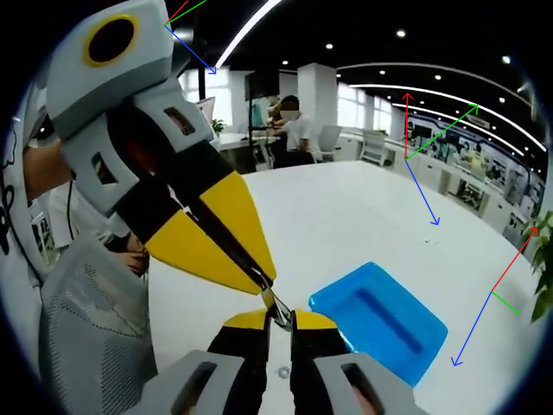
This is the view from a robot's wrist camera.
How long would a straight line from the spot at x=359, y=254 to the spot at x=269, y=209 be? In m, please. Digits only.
0.261
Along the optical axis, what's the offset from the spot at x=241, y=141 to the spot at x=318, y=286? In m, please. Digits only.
-1.539
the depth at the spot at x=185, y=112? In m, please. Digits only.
0.072
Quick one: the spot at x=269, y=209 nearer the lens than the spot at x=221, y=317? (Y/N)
N.
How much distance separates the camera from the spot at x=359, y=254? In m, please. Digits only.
0.335
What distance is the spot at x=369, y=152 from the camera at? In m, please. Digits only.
2.288
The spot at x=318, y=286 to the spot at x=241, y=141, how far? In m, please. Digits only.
1.865
